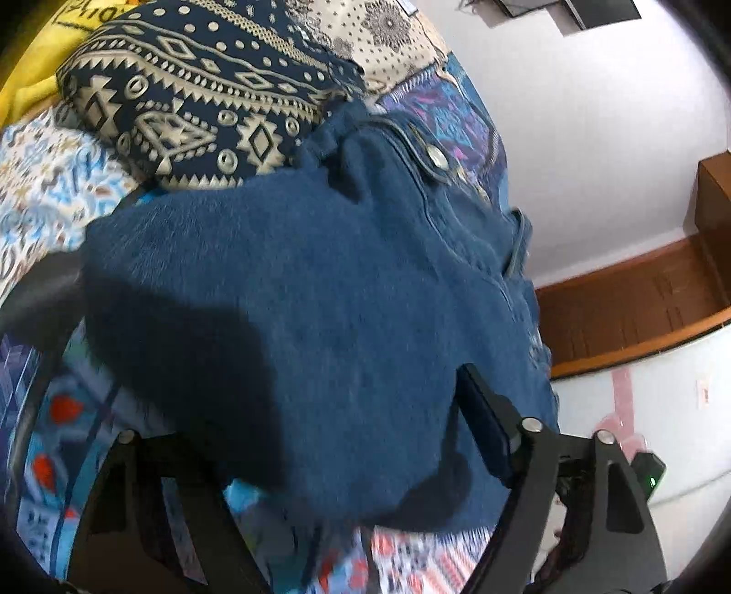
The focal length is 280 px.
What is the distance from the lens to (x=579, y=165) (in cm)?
115.6

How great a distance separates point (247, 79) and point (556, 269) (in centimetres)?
249.6

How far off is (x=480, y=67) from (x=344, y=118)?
133.3 cm

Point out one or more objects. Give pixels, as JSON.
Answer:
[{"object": "white wall", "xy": [594, 137]}]

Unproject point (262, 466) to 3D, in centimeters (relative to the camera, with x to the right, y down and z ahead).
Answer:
(-3.1, 5.1, 6.8)

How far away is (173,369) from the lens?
0.213 feet

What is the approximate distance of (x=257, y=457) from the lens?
0.226ft

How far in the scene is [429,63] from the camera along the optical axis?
0.364 m

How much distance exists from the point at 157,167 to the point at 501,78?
57.67 inches

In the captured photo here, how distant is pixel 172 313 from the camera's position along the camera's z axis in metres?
0.070

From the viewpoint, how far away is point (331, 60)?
21.6 centimetres

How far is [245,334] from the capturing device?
0.079 meters

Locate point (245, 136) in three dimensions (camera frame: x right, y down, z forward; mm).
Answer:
(-64, -85, 122)

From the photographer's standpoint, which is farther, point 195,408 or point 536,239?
point 536,239

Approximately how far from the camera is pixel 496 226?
23.6cm

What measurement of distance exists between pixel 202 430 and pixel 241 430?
0.039 ft

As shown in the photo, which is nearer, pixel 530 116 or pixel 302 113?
pixel 302 113

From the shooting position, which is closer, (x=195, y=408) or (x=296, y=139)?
(x=195, y=408)
